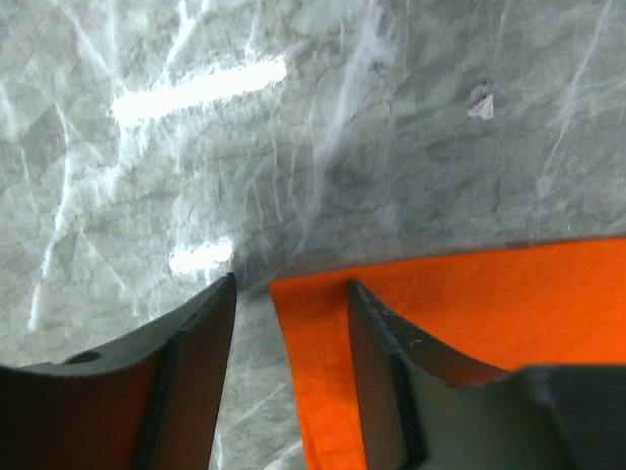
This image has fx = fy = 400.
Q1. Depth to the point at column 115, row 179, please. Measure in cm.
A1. 14.0 centimeters.

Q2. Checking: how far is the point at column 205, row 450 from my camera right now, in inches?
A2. 4.2 inches.

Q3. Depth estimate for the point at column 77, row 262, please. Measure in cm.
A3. 15.3 centimeters.

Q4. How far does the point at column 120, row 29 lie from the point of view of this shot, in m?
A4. 0.122 meters.

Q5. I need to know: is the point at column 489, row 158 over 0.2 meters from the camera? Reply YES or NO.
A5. NO.

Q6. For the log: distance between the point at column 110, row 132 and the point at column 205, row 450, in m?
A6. 0.105 meters.

